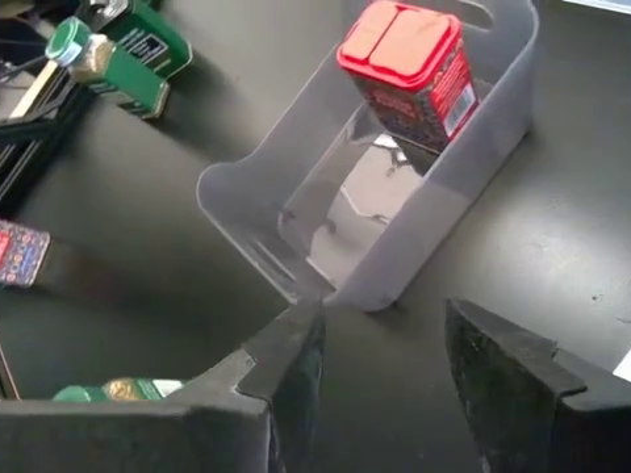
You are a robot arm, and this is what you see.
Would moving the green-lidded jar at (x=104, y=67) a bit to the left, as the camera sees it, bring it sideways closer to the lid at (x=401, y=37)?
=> No.
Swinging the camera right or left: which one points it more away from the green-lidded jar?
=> Right.
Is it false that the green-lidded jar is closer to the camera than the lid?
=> Yes.
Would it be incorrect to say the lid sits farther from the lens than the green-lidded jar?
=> Yes.
